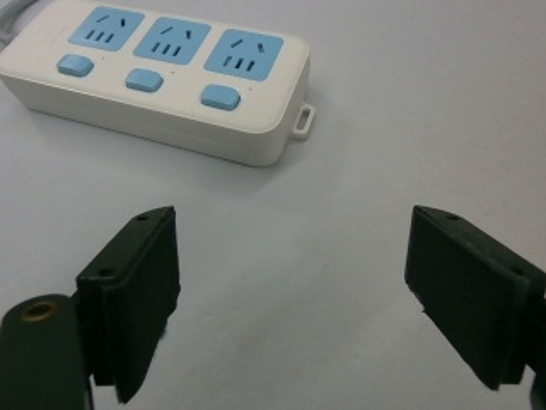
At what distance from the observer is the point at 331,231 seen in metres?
0.17

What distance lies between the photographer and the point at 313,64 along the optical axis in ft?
0.76

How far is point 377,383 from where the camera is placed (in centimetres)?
14.3

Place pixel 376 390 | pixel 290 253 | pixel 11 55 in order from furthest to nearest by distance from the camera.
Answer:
pixel 11 55 → pixel 290 253 → pixel 376 390

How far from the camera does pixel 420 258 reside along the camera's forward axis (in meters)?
0.09

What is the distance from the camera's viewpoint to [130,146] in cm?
20.3

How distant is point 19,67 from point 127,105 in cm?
7.0

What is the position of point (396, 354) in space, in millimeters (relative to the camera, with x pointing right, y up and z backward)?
(49, -60, -148)

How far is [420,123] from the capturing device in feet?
0.67

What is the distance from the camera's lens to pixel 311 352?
0.488 ft

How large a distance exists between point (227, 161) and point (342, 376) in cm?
11.6

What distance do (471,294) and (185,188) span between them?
0.470 ft

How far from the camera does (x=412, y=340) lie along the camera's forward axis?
5.92 inches

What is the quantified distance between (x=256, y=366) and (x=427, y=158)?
13.3 centimetres

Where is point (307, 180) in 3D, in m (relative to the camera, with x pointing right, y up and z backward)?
(0.018, 0.013, -0.189)

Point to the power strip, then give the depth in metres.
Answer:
(161, 77), 0.184 metres

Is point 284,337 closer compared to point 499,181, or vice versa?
point 284,337

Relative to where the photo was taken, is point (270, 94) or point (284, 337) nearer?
point (284, 337)
